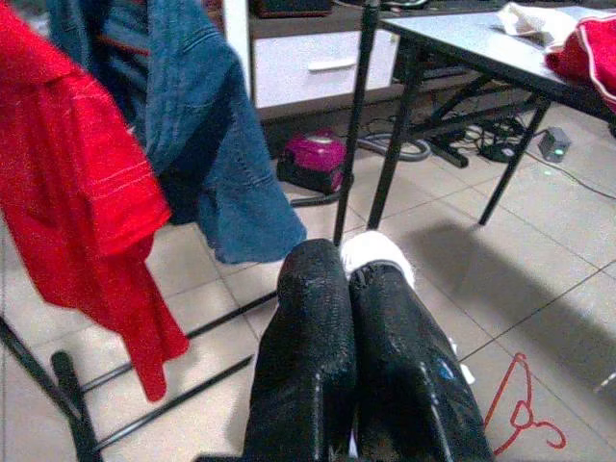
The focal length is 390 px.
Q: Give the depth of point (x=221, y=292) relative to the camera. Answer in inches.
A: 41.4 inches.
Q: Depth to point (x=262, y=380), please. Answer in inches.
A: 2.4 inches.
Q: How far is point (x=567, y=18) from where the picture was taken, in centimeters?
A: 66.7 centimeters.
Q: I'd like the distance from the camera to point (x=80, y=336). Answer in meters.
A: 0.919 meters.
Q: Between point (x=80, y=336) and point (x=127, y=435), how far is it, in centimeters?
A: 27.6 centimeters.
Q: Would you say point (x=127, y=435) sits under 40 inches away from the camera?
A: Yes.
